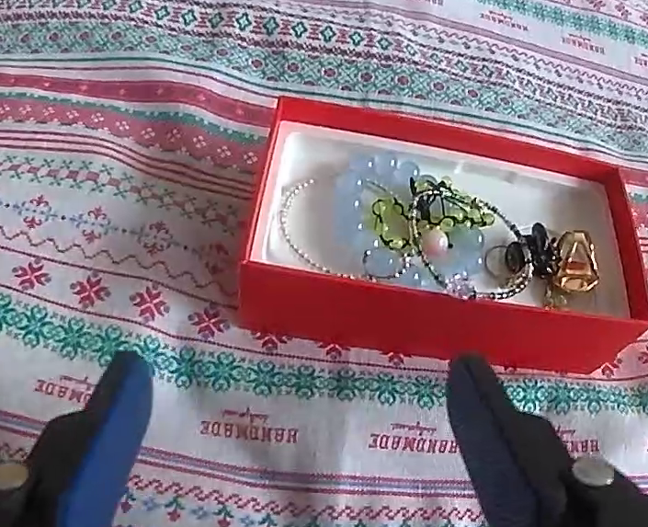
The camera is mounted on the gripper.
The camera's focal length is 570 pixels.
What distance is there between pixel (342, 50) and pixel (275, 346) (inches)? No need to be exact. 7 in
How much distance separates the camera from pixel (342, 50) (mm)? 328 mm
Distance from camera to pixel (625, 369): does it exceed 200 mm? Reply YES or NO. YES
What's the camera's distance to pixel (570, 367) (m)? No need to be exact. 0.26 m
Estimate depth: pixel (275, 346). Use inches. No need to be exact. 10 in
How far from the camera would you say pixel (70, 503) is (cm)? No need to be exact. 7 cm
